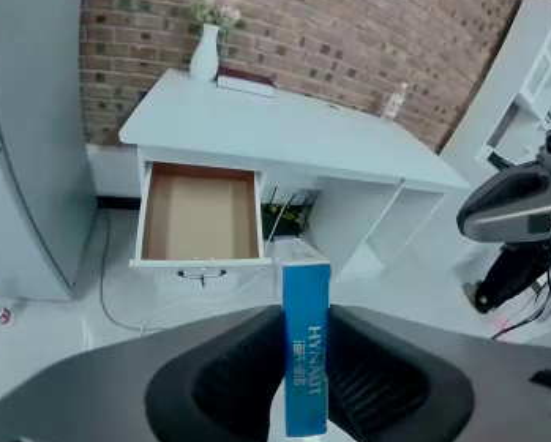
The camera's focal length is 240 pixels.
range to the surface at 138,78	0.867 metres
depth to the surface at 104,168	1.097 metres
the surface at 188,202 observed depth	0.727 metres
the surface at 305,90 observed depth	1.082 metres
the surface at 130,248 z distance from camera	1.152 metres
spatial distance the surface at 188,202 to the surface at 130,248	0.668 metres
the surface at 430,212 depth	1.043 metres
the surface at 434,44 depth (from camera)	0.971 metres
